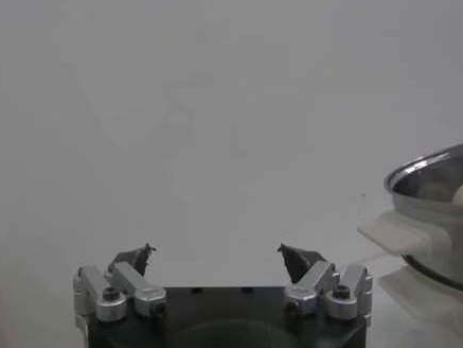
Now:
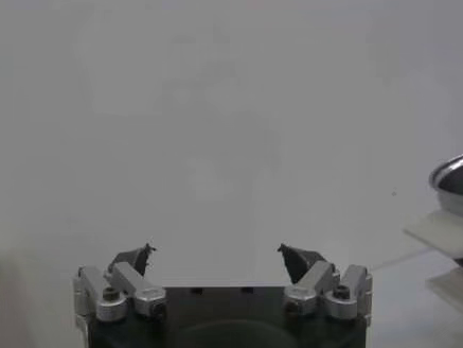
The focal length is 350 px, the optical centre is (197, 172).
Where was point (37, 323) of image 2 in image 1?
[7, 319]
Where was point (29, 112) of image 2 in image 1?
[2, 107]
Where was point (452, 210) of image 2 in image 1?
[401, 211]
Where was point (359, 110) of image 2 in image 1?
[330, 115]
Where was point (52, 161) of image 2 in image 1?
[25, 157]
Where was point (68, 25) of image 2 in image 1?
[44, 21]
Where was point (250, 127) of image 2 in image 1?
[224, 128]
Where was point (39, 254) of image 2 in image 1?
[10, 249]
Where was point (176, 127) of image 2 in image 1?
[151, 126]
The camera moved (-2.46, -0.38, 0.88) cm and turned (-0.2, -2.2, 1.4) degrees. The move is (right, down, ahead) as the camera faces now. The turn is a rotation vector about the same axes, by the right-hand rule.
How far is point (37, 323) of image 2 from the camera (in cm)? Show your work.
In image 1: (7, 319)
Lens distortion: small
With the camera's turn undone = (7, 319) rotated by (0.2, 2.2, -1.4) degrees = (28, 319)
Disparity in x = 28 − 37 = -9 px, too small to triangulate
Depth by eye ≈ 67.1 cm
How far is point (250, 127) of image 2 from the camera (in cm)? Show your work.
In image 1: (224, 128)
Lens distortion: small
With the camera's turn undone = (224, 128) rotated by (0.2, 2.2, -1.4) degrees = (236, 126)
Disparity in x = 236 − 250 = -14 px
Pixels from centre = 236 − 197 = 39 px
Depth = (focal length × move right − pixels from centre × move ahead) ÷ disparity = (350 × (-2.46) − 39 × 0.88) ÷ (-14) = (-861 − 34.32) ÷ (-14) = -895.32 ÷ (-14) = 64.0 cm
